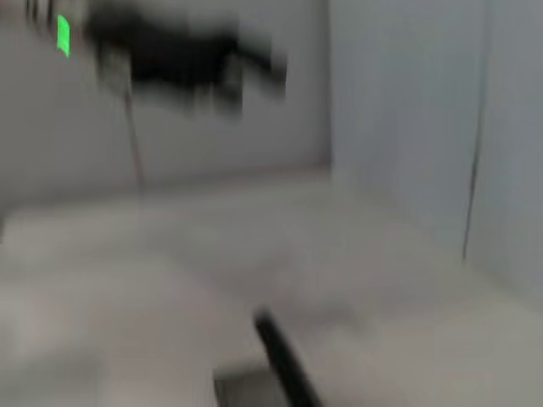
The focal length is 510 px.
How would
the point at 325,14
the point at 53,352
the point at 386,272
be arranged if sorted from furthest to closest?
the point at 325,14 > the point at 386,272 > the point at 53,352

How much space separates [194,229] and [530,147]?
45.9cm

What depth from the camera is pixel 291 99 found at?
0.966 metres

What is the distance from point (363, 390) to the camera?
1.600ft

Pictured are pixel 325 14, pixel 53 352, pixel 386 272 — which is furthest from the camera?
pixel 325 14

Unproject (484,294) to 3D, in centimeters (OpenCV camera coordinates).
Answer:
(25.6, 11.0, 63.8)

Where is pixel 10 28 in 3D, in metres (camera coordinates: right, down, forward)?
(-0.393, -0.261, 0.764)

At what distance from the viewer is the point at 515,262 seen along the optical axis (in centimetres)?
63.2

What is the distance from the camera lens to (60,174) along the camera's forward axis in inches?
34.58

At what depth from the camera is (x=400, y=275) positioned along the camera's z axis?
671 mm

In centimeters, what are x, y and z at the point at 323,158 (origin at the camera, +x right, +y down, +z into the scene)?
(9.4, -9.5, 103.6)

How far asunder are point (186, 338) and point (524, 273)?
40.5cm

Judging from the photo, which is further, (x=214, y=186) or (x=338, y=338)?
(x=214, y=186)

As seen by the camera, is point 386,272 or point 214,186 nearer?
point 386,272

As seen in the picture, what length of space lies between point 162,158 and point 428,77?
0.482 m

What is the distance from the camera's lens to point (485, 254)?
2.195 feet

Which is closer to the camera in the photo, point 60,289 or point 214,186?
point 60,289

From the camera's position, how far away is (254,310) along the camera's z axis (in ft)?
1.938

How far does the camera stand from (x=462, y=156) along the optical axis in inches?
26.08

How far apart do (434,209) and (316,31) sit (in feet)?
1.307

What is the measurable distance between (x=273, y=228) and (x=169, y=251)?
162 millimetres

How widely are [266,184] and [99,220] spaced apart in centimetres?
29.8

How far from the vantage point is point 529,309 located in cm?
61.2
